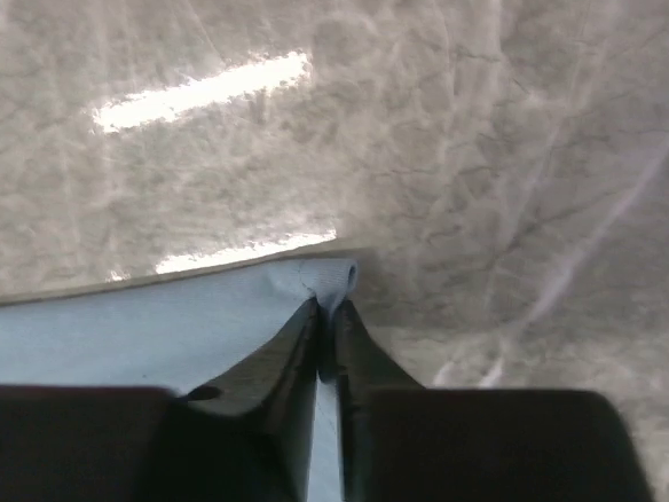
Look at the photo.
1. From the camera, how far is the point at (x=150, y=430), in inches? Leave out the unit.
1.3
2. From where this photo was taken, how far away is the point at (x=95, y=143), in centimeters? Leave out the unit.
14.7
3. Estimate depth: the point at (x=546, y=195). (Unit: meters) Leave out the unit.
0.122
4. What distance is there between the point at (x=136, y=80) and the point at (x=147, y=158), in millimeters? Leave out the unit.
23
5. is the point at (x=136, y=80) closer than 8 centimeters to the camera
no
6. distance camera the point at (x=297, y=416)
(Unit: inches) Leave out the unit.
3.6
